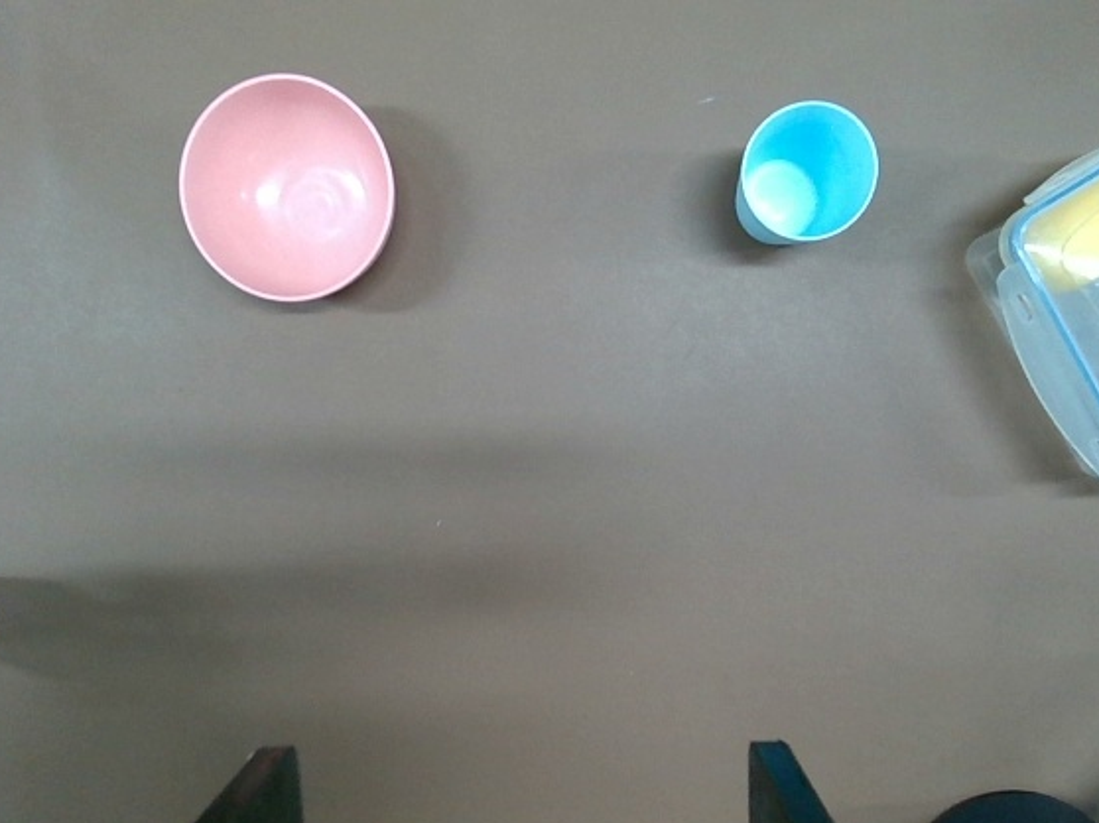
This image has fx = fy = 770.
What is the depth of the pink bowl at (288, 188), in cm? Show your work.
True size ≈ 13.3 cm
Opposite edges: (287, 75), (287, 300)
Size in pixels = 300 - 75 = 225 px
Distance from the camera = focal length × true size / size in pixels = 770 × 13.3 / 225 = 45.5 cm
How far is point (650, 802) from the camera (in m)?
0.572
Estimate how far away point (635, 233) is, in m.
0.512
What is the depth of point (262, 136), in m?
0.480
